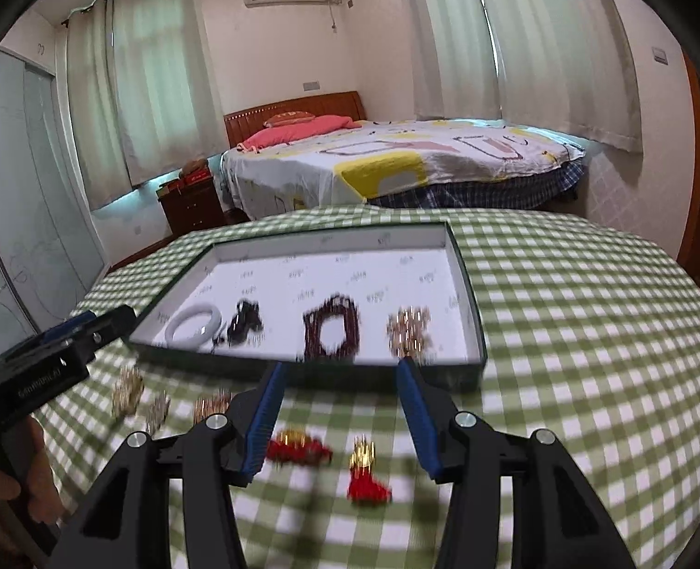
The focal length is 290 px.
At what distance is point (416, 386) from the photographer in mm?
95

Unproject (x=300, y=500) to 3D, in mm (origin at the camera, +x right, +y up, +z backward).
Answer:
(-27, -120, -123)

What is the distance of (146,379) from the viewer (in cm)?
21.3

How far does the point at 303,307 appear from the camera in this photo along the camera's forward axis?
27.2 centimetres

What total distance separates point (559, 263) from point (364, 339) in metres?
0.255

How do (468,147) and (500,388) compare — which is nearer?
(500,388)

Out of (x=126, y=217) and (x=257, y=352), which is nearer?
(x=257, y=352)

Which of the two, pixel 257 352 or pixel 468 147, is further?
pixel 468 147

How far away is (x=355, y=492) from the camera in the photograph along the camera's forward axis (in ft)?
0.379

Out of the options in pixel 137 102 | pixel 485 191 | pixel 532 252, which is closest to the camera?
pixel 532 252

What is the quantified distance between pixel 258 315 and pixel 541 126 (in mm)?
1668

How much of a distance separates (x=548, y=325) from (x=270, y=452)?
9.34 inches

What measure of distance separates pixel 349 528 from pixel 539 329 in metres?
0.205

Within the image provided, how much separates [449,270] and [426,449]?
240 millimetres

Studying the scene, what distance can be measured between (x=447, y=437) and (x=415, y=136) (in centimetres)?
110.3

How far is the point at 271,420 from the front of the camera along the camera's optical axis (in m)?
0.089

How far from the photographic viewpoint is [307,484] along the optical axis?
131 millimetres

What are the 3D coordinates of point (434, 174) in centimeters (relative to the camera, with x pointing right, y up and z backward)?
(19.9, 25.9, -61.0)

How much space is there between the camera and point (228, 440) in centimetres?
6.7

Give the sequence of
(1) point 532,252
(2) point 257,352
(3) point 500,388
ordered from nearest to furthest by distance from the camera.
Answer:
(3) point 500,388, (2) point 257,352, (1) point 532,252

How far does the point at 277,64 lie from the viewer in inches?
77.82

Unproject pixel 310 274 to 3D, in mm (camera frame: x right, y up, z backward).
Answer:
(-45, 12, -321)

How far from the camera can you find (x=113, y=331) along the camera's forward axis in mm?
123
